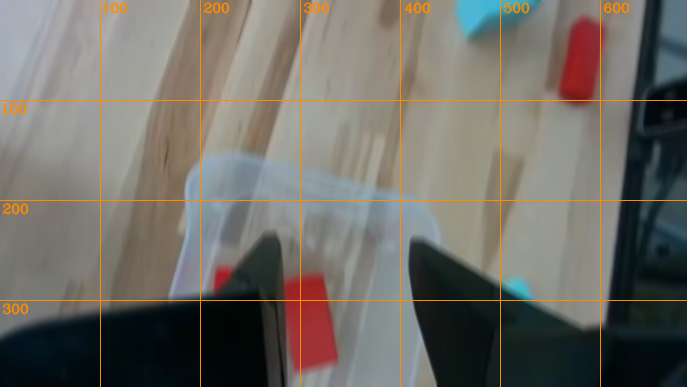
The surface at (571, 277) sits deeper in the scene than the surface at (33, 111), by 6 centimeters.
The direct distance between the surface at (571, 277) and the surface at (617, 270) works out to 5 centimeters.
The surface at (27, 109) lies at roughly 23 centimeters from the camera.
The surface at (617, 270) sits 31 centimeters from the camera.
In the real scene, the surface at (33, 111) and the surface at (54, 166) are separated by 4 centimeters, point to point.
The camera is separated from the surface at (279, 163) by 26 centimeters.
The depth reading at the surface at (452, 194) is 29 centimeters.
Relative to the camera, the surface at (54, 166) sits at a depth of 23 centimeters.
